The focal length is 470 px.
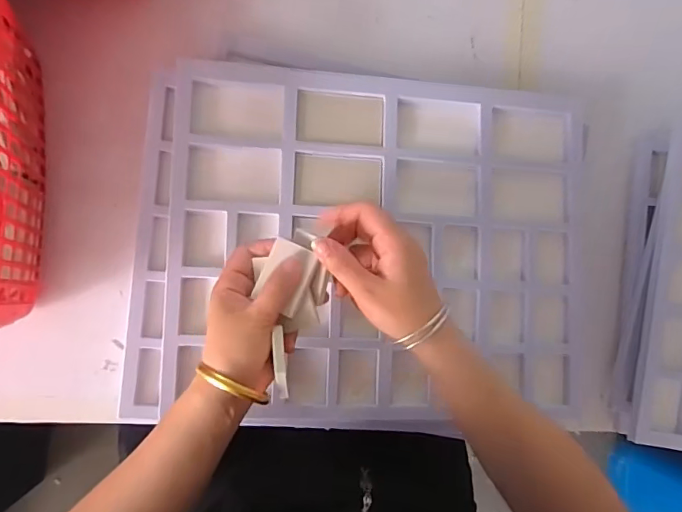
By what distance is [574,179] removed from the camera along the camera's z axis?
1.670 feet

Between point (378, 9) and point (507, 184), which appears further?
point (378, 9)

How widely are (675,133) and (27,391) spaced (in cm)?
73.6

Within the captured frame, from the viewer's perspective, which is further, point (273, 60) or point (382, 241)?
point (273, 60)

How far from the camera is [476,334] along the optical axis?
48.0 centimetres

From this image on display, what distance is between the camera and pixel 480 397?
1.114 ft

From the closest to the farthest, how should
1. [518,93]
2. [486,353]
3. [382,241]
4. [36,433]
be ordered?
[382,241] < [486,353] < [518,93] < [36,433]

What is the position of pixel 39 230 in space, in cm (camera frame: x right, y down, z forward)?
(-29.9, -2.5, 47.1)

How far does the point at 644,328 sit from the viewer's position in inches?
18.83

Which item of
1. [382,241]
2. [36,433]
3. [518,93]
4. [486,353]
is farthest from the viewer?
[36,433]

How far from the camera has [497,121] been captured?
1.637 ft

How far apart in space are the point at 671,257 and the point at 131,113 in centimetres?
59.4

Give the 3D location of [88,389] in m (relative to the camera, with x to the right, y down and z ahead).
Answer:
(-0.262, 0.139, 0.486)

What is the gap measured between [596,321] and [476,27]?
0.375 meters

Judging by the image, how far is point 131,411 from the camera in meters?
0.453

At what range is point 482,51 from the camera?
559mm

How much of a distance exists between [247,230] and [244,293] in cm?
10.8

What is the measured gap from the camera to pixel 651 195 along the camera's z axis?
53.1 centimetres

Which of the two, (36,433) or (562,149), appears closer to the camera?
(562,149)

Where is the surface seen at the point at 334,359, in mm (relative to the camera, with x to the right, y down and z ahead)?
(-6, 103, 460)

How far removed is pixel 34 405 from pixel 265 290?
1.032 ft

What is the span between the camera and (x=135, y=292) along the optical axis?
0.461 m

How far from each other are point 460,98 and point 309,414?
0.363m
